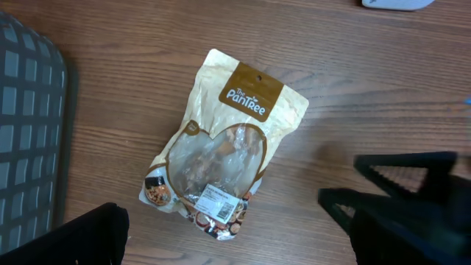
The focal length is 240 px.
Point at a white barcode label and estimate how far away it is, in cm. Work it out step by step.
Position in the image: (216, 203)
Opposite edges: (201, 196), (232, 212)
Size in pixels = √((232 - 201)² + (212 - 196)²) = 35 px
Physical size ≈ 4.7 cm
Depth = focal length · physical size / size in pixels = 240 · 4.7 / 35 = 32.2 cm
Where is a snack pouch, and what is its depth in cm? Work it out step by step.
Position in the image: (246, 110)
Opposite edges: (187, 218), (261, 72)
Size in pixels = √((261 - 187)² + (218 - 72)²) = 164 px
Physical size ≈ 21.8 cm
Depth = focal length · physical size / size in pixels = 240 · 21.8 / 164 = 31.9 cm
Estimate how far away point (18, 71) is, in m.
0.228
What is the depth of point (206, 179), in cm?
30.8
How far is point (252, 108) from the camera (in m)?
0.307
